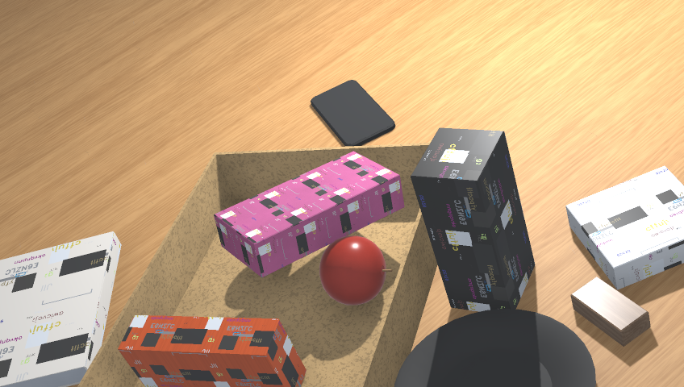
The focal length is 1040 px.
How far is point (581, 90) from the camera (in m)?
1.296
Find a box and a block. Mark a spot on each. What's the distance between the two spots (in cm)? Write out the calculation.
Box: pixel (211, 352), depth ≈ 99.3 cm
Block: pixel (611, 311), depth ≈ 97.7 cm
Offset in the image plane ≈ 38.1 cm
Depth offset = 99.3 - 97.7 = 1.6 cm
Straight-line distance = √(offset in the image plane² + depth offset²) = √(38.1² + 1.6²) = 38.1 cm
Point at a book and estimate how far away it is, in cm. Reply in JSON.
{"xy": [55, 311], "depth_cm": 121.3}
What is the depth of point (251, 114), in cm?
147.5
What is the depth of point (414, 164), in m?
1.197
